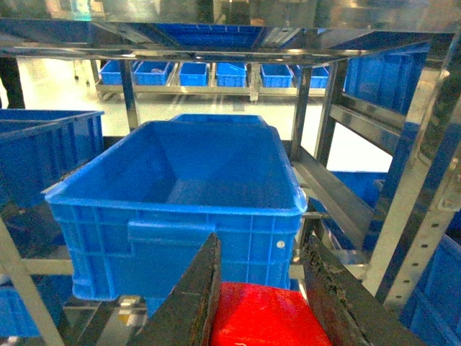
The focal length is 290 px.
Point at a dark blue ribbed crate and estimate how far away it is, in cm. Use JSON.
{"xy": [180, 194], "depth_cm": 71.8}
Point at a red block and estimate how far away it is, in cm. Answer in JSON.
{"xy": [259, 317], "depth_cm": 7.8}
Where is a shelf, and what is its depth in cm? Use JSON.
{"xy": [418, 216], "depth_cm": 51.1}
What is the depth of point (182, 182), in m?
0.768
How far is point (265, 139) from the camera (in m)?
0.719
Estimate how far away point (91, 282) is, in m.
0.389
